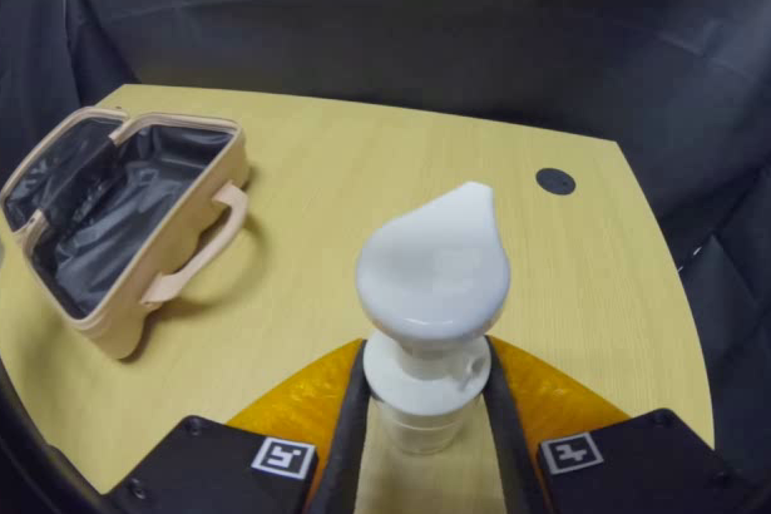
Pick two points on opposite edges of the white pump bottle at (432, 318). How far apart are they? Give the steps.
Physical size ≈ 2.6 cm
Opposite edges: (374, 323), (499, 313)
Size in the image = sqrt((499 - 374)^2 + (323 - 313)^2) = 125 px
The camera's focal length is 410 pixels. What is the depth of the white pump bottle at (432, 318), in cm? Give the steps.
Depth = focal length * physical size / size in the image = 410 * 2.6 / 125 = 8.5 cm
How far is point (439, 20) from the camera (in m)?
0.561
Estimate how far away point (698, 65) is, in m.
0.533
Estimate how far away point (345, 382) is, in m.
0.113
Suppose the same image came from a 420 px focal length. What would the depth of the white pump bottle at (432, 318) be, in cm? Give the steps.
Depth = focal length * physical size / size in the image = 420 * 2.6 / 125 = 8.7 cm
